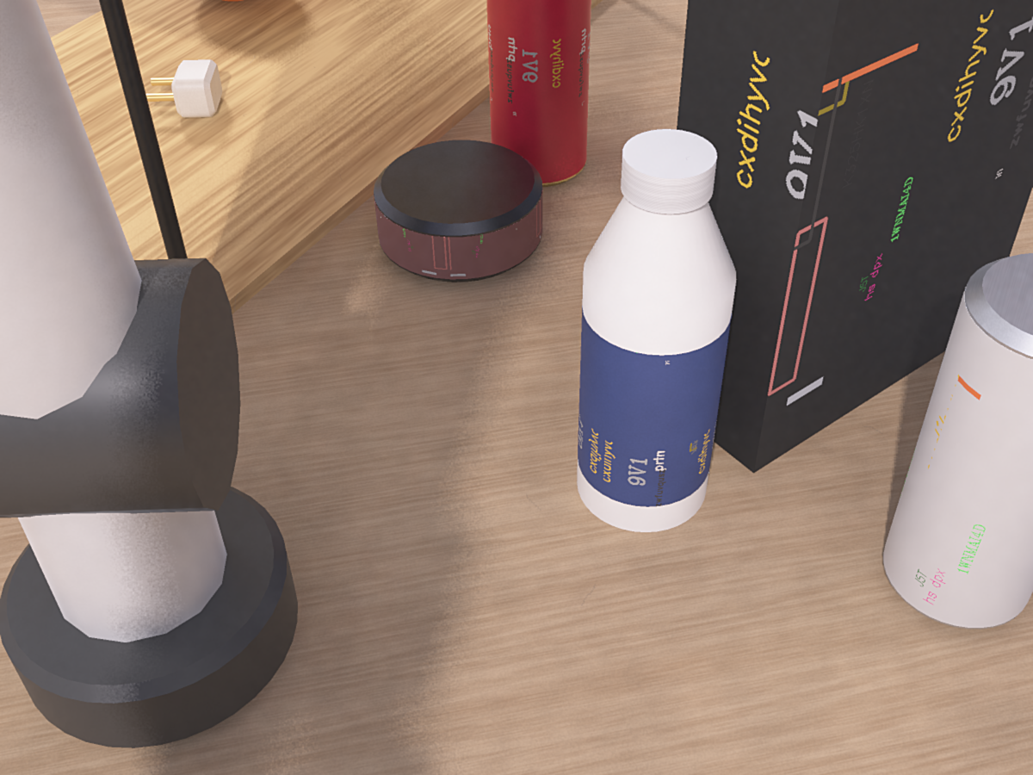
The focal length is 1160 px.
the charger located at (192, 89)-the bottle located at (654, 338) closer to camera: the bottle
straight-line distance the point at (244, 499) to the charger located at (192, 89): 333 mm
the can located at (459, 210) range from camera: 562 mm
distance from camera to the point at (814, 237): 406 mm
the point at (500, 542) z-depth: 454 mm
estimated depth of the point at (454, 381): 524 mm
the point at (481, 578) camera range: 441 mm
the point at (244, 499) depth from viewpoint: 426 mm
